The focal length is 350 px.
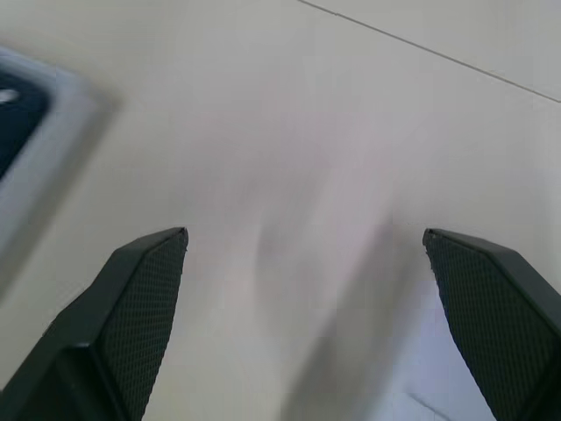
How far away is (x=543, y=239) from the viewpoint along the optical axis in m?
0.152

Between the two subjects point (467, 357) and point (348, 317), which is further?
point (348, 317)

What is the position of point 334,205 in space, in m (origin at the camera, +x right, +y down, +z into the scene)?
(0.026, -0.002, 0.154)

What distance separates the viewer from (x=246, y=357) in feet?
0.439

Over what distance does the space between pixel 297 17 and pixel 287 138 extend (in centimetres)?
7.4

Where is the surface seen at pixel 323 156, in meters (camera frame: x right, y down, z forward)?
(0.022, -0.025, 0.160)

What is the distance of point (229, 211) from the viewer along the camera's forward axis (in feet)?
0.491

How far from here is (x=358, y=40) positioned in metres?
0.183

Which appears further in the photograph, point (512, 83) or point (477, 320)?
point (512, 83)

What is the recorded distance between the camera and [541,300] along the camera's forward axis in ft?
0.202

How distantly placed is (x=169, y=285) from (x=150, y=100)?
0.361 feet

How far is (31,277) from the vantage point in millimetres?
136

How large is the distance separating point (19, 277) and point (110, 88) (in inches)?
3.62

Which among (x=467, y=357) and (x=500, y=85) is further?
(x=500, y=85)

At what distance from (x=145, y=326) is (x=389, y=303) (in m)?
0.102

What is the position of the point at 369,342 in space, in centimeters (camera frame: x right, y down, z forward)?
(3.7, 5.2, 13.6)

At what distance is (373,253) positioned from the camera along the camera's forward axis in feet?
0.484

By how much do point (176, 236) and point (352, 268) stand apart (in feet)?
0.266

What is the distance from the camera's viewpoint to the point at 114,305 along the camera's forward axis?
0.198 feet

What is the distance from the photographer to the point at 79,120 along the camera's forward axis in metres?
0.156

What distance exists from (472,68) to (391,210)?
0.097m
